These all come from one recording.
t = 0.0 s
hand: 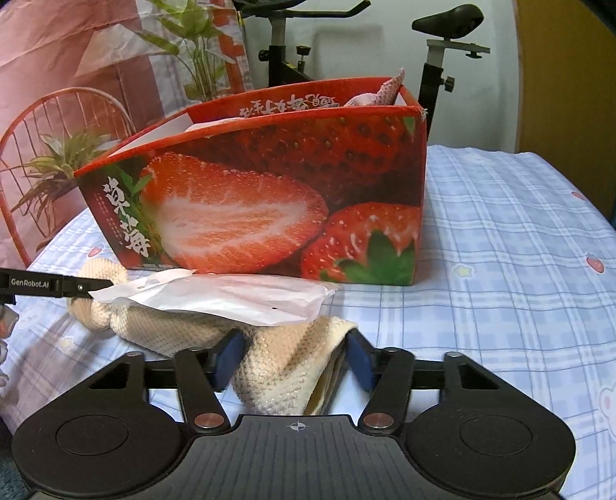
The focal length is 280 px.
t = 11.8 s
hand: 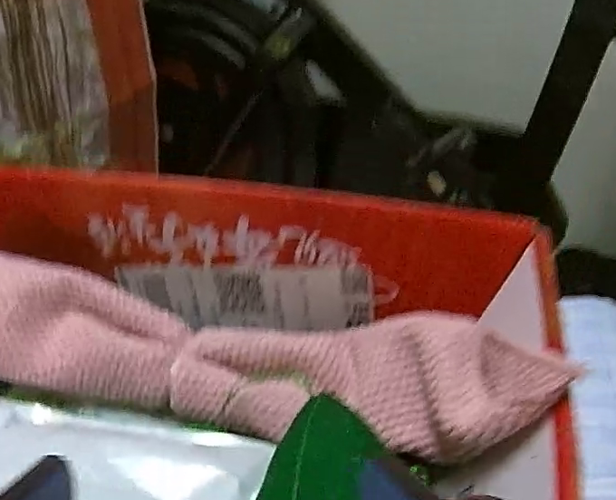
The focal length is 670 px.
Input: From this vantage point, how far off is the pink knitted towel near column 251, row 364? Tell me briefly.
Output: 0.281m or so.
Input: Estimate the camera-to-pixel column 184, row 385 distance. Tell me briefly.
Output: 0.275m from the camera.
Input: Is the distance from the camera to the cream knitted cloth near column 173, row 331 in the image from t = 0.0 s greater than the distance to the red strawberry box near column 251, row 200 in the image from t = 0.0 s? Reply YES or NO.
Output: NO
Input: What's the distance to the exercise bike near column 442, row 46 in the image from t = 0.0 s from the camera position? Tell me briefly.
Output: The depth is 0.579m.
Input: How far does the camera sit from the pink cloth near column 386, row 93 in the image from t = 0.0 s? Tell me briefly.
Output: Looks like 0.215m.
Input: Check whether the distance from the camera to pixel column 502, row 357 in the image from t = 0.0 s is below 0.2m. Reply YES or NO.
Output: YES
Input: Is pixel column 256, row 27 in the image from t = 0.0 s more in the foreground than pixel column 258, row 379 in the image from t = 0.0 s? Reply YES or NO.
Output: NO
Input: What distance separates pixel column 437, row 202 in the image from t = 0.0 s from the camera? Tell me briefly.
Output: Close to 0.280m.
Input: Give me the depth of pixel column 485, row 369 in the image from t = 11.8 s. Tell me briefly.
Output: Close to 0.229m.
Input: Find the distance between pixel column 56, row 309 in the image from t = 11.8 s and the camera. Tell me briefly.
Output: 0.288m from the camera.
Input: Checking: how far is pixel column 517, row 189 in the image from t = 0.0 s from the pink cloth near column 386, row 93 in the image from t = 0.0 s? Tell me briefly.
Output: Straight line: 0.217m.
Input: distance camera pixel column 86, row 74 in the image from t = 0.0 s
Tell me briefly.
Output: Roughly 0.433m from the viewpoint.
